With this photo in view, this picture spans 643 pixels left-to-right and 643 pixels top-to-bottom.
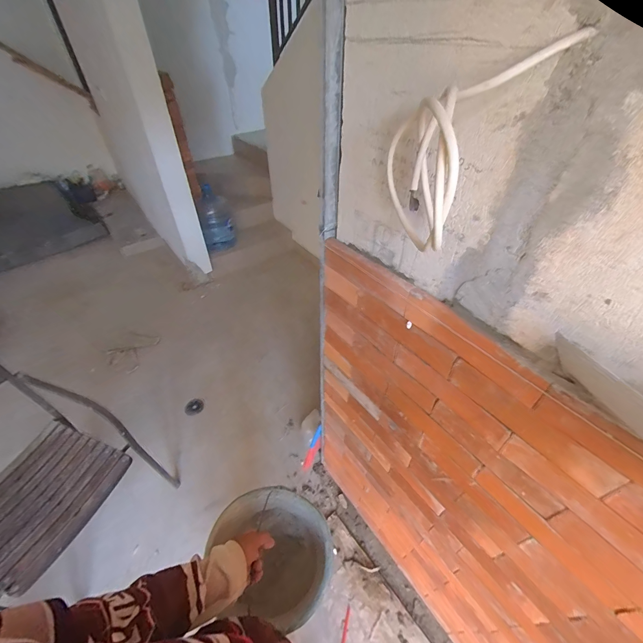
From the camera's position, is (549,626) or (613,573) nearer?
(613,573)

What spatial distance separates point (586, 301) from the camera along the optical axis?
0.349 meters

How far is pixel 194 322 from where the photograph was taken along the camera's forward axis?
2067 mm

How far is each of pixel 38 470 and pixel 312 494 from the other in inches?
39.10

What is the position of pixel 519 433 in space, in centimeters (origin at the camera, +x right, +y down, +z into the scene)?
(29.6, 16.7, 46.9)

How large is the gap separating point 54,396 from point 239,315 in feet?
3.641

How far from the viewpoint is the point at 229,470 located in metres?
1.489

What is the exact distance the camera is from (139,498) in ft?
4.321

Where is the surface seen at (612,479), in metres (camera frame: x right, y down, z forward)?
(0.357, 0.193, 0.384)

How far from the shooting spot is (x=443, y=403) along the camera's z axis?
60.4 cm

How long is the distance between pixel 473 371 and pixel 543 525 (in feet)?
0.903

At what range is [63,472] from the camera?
3.400ft

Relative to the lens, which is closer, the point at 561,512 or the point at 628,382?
the point at 628,382

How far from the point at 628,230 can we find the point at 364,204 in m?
0.371

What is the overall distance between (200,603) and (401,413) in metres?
0.498

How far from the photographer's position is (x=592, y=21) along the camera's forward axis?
25.6 cm

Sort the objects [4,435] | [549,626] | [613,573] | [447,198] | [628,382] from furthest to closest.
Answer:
1. [4,435]
2. [549,626]
3. [613,573]
4. [628,382]
5. [447,198]

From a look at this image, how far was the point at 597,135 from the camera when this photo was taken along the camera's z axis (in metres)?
0.283

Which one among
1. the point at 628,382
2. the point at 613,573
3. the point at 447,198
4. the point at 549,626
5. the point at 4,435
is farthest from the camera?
the point at 4,435

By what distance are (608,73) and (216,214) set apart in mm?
2456

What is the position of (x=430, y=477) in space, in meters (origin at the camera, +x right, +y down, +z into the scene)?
(0.254, 0.364, 0.732)

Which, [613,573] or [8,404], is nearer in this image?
[613,573]

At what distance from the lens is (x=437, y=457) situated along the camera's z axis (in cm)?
69.4
